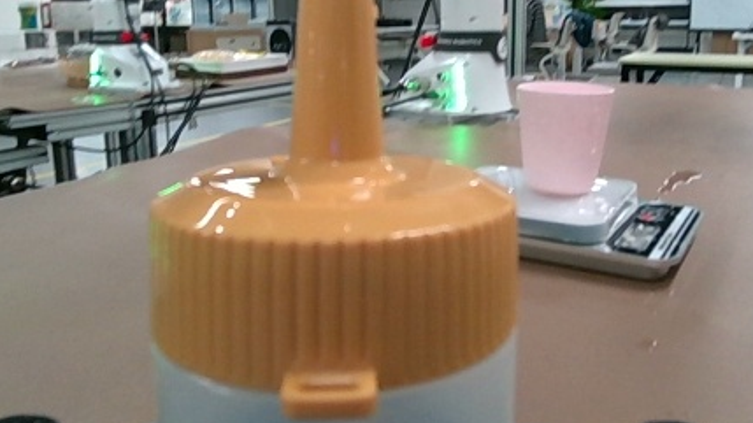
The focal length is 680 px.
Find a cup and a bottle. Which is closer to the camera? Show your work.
Cup: pixel (566, 116), depth ~ 51.8 cm
Bottle: pixel (336, 278), depth ~ 7.8 cm
Comparison: 7.8 < 51.8
Closer to the camera: bottle
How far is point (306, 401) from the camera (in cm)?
7.7
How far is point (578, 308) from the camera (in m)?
0.43
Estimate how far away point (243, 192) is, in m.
0.09
